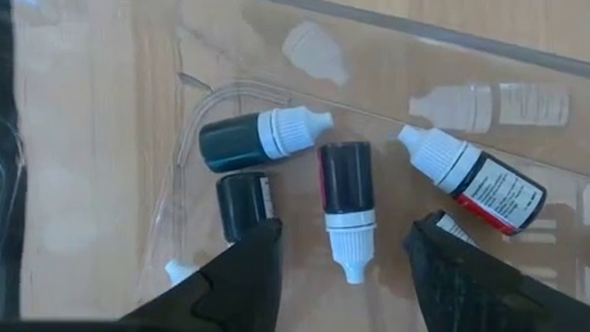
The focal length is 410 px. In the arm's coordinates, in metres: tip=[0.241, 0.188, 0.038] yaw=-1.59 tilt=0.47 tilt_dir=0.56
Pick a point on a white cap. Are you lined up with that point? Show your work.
White cap: at (352, 243)
Going straight down, the gripper lands at: (365, 234)
Error right in the picture ≈ -0.005 m
Error up in the picture ≈ -0.003 m
Picture right, in the arm's axes = (cos(yaw), sin(yaw)) = (cos(-1.59), sin(-1.59)) = (-0.019, -1.000)
Picture up, in the arm's axes = (-sin(yaw), cos(yaw)) = (1.000, -0.019)
Move = error right * picture right + error up * picture up = -0.005 * (-0.019, -1.000) + (-0.003) * (1.000, -0.019) = (-0.003, 0.005) m
New position = tip + move = (0.241, 0.188) + (-0.003, 0.005) = (0.238, 0.193) m
Distance to move = sqrt((-0.003)^2 + 0.005^2) = 0.006 m
Lined up (within 0.02 m)? 0.006 < 0.02, so yes
